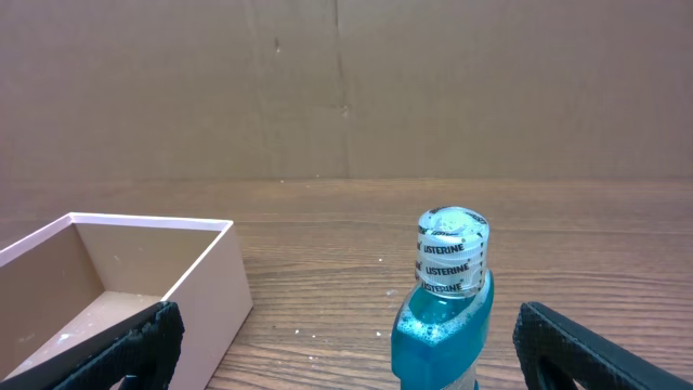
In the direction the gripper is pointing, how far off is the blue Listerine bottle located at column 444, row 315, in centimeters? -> 4.7 cm or so.
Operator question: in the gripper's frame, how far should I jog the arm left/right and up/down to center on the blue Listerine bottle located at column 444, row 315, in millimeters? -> It's 45 mm to the right and 43 mm down in the gripper's frame.
